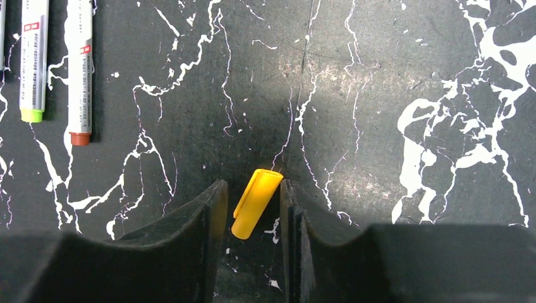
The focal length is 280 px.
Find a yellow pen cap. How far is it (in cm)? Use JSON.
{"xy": [265, 181], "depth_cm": 14.5}
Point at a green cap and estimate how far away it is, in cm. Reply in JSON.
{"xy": [30, 115], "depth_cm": 15.1}
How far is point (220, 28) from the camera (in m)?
0.141
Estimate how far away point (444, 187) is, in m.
0.144
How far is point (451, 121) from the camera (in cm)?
13.8
